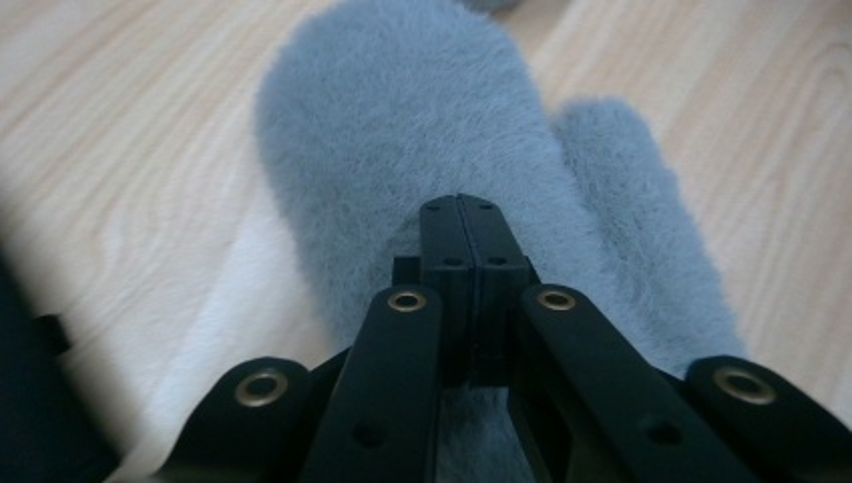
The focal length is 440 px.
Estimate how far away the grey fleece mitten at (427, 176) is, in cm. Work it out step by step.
Actual size ~ 12.7 cm
Edge pixels: (265, 164), (678, 196)
Size in pixels = sqrt((678 - 265)**2 + (196 - 164)**2) = 414 px
Distance = focal length * actual size / size in pixels = 440 * 12.7 / 414 = 13.5 cm
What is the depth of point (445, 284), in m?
0.083
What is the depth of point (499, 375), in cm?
8.6
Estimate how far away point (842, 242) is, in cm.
13.9
